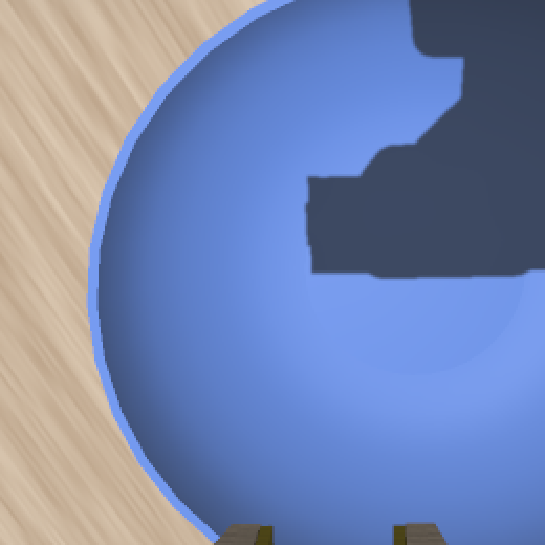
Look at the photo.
Query: Of the two, the bowl at <426, 279> and the spot at pixel <451, 11>, which is closest to the camera?
Result: The spot at pixel <451, 11>
Query: What's the distance from my viewpoint to the spot at pixel <281, 349>?
Result: ~9.7 inches
Query: How far into the scene is the spot at pixel <361, 103>, counting from the camera?
Result: ~8.5 inches
Query: What is the distance between the camera and the spot at pixel <516, 535>?
Result: ~8.7 inches
Query: Tell me the distance between the camera and the spot at pixel <369, 332>.
Result: ~9.6 inches
Query: Work out how far the spot at pixel <369, 86> is from the camera's viewpoint.
Result: ~8.3 inches
